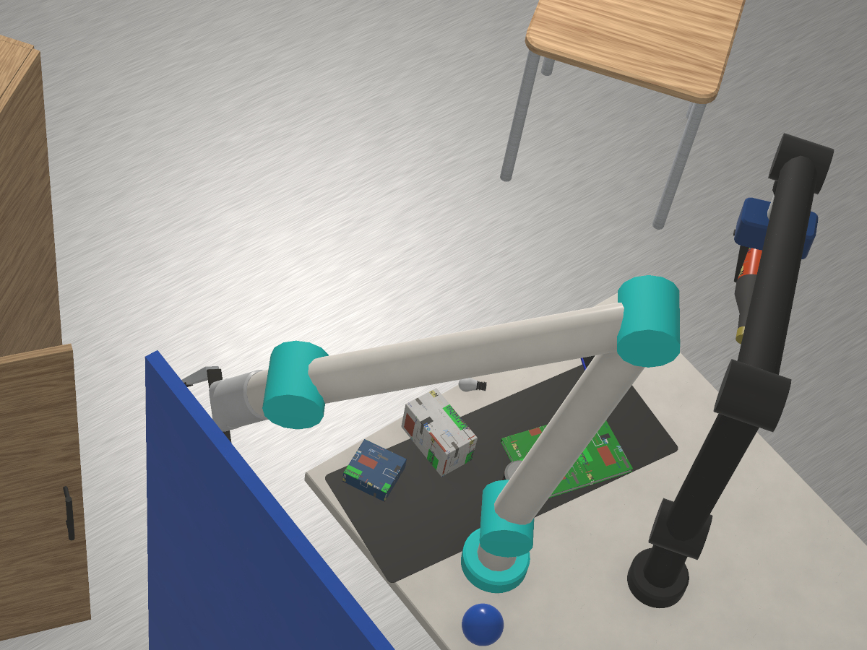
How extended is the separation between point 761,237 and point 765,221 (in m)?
0.03

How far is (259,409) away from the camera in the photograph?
8.276 ft

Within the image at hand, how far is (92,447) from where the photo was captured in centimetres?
374.8

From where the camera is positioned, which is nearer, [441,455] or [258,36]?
[441,455]

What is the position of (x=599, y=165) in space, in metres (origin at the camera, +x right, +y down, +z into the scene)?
(0.402, -0.388, 4.389)

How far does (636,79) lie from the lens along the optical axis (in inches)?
155.00

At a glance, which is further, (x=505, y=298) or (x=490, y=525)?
(x=505, y=298)

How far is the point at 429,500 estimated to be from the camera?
3016 millimetres

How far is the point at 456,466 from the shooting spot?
3052 mm

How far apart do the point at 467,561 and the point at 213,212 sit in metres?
1.50

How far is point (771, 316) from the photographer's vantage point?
2448 mm

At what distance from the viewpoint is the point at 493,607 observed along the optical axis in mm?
2853

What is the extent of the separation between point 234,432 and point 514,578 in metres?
1.07

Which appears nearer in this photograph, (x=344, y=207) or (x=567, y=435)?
(x=567, y=435)

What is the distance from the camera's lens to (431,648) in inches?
140.55

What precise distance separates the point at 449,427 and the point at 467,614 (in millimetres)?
338

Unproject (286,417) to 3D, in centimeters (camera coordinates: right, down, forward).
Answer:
(-20.2, 12.8, 248.5)
